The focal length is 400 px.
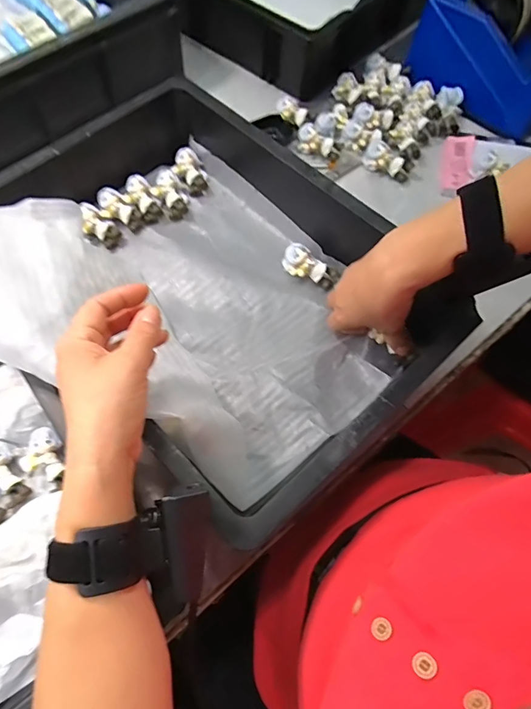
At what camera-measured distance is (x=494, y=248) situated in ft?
1.003

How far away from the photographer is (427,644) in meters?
0.198

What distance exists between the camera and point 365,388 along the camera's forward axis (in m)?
0.417

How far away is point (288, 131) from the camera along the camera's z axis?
1.860ft

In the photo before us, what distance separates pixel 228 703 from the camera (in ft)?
1.522

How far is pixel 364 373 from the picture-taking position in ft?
1.399

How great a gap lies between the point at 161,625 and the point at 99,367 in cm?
16.3

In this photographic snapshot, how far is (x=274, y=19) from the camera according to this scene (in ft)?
1.800

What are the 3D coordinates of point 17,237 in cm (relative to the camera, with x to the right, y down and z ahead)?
(-21.1, -9.8, 33.7)

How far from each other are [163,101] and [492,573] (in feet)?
1.812

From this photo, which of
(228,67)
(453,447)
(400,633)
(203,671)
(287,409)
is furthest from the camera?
(453,447)

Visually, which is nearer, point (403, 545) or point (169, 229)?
point (403, 545)

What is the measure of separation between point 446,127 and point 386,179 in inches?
3.97

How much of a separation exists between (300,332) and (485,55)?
1.303ft

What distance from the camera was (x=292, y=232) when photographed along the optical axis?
0.496 metres

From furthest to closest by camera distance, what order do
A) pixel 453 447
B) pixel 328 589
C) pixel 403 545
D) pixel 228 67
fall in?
pixel 453 447 > pixel 228 67 > pixel 328 589 > pixel 403 545

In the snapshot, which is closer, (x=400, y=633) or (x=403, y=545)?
(x=400, y=633)

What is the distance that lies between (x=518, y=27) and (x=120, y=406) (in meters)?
0.628

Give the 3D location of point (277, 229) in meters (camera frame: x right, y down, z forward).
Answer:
(0.012, -0.148, 0.509)

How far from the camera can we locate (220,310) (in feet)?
1.481

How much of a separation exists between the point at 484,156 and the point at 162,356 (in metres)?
0.440

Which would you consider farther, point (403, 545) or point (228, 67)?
point (228, 67)

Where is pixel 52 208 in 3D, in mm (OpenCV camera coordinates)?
(-212, -143, 400)
